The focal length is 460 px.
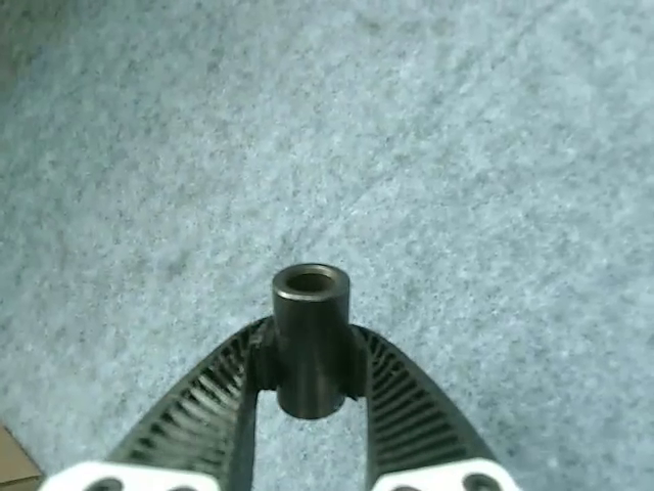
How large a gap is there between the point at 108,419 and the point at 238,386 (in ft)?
0.412

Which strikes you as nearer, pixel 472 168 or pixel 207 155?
pixel 472 168

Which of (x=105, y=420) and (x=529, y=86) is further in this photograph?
(x=105, y=420)

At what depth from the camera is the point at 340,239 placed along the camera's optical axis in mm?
167

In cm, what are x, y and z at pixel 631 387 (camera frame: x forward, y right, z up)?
(12.8, 8.1, -3.9)

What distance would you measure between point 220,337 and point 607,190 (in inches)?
5.59

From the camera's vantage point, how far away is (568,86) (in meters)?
0.149

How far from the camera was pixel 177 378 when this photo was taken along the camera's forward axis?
18.1 cm

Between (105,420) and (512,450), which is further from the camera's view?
(105,420)

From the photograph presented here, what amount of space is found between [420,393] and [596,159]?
3.80 inches

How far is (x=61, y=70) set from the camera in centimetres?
24.6

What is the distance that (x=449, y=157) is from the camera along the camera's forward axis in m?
0.159

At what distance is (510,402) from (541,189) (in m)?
0.066

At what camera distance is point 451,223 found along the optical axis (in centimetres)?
15.4

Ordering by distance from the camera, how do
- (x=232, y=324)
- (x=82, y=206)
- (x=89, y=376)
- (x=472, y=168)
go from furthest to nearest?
(x=82, y=206) → (x=89, y=376) → (x=232, y=324) → (x=472, y=168)

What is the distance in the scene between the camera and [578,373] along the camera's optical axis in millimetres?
133

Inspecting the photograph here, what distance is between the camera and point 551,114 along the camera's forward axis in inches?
5.90

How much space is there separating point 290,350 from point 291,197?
8.4 centimetres

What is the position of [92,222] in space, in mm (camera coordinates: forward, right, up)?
(215, -114, 11)

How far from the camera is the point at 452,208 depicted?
6.11 inches

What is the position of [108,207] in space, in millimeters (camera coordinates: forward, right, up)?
(213, -106, 18)

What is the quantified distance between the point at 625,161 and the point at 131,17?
0.761 feet

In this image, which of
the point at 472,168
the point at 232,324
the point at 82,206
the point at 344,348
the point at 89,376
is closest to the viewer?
the point at 344,348
